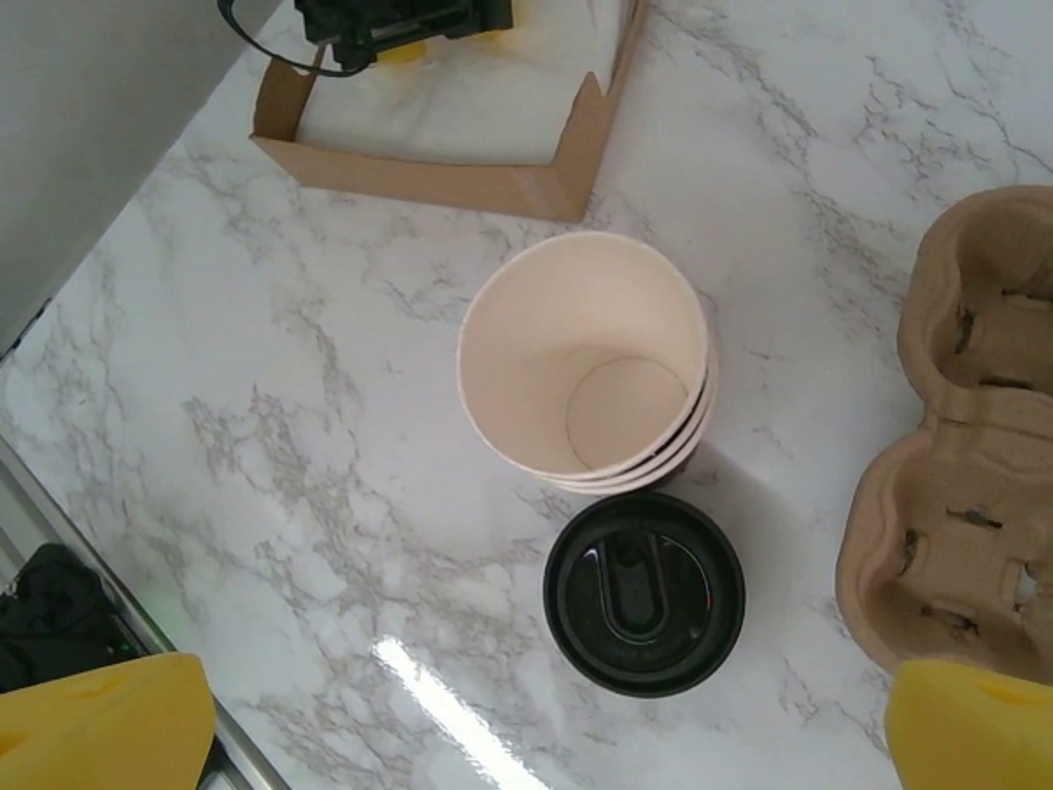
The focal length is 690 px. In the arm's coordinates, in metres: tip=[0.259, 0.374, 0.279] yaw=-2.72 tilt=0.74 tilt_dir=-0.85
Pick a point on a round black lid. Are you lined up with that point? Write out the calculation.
Round black lid: at (645, 594)
Where the gripper would land if lowered straight down: (681, 641)
Gap right in the image ≈ -0.014 m
Gap up in the image ≈ 0.018 m
Image right, in the arm's axes = (cos(yaw), sin(yaw)) = (cos(-2.72), sin(-2.72)) = (-0.912, -0.409)
Image up, in the arm's axes = (-sin(yaw), cos(yaw)) = (0.409, -0.912)
Move = gap right × image right + gap up × image up = -0.014 × (-0.912, -0.409) + 0.018 × (0.409, -0.912) = (0.020, -0.011) m
Goal = tip + move = (0.259, 0.374) + (0.020, -0.011) = (0.279, 0.363) m
Distance to move = √(0.020² + (-0.011)²) = 0.023 m
Lined up (within 0.02 m)? 0.023 ≥ 0.02, so no
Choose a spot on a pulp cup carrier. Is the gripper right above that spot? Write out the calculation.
Pulp cup carrier: at (1001, 440)
Where the gripper would land if lowered straight down: (681, 641)
Gap right in the image ≈ 0.130 m
Gap up in the image ≈ 0.078 m
Image right, in the arm's axes = (cos(yaw), sin(yaw)) = (cos(-2.72), sin(-2.72)) = (-0.912, -0.409)
Image up, in the arm's axes = (-sin(yaw), cos(yaw)) = (0.409, -0.912)
Move = gap right × image right + gap up × image up = 0.130 × (-0.912, -0.409) + 0.078 × (0.409, -0.912) = (-0.087, -0.124) m
Goal = tip + move = (0.259, 0.374) + (-0.087, -0.124) = (0.172, 0.250) m
Distance to move = √((-0.087)² + (-0.124)²) = 0.151 m
Lined up (within 0.02 m)? 0.151 ≥ 0.02, so no
